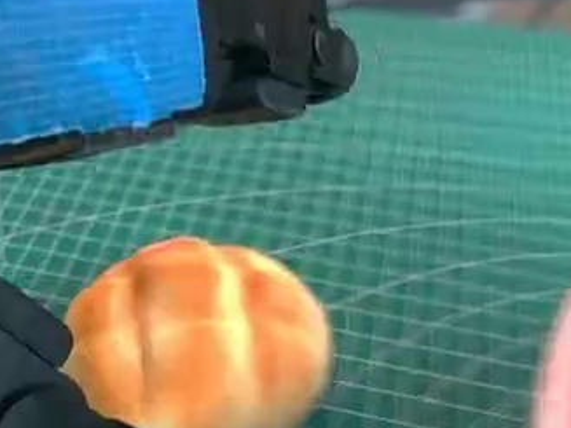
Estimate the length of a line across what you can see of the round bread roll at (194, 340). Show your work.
True size ≈ 7.0 cm
Opposite edges: (98, 278), (306, 414)
Size in the image = sqrt((306 - 98)^2 + (414 - 278)^2) = 249 px
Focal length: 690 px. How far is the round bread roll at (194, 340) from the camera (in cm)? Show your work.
Distance = focal length * true size / size in the image = 690 * 7.0 / 249 = 19.4 cm
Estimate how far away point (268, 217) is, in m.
0.271
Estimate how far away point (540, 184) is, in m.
0.276
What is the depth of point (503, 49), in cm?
33.7
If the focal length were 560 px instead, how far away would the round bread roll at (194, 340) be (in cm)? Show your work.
Distance = focal length * true size / size in the image = 560 * 7.0 / 249 = 15.7 cm
